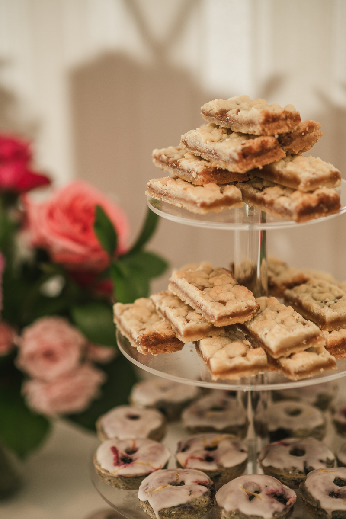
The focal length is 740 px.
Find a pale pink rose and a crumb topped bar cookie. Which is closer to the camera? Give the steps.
Pale pink rose: at (75, 226), depth ~ 69.2 cm
Crumb topped bar cookie: at (232, 148), depth ~ 48.9 cm
Depths: 48.9 < 69.2
Answer: crumb topped bar cookie
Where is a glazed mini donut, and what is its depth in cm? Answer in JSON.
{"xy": [294, 459], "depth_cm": 56.4}
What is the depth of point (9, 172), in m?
0.705
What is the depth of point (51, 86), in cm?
92.5
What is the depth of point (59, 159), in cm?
95.6
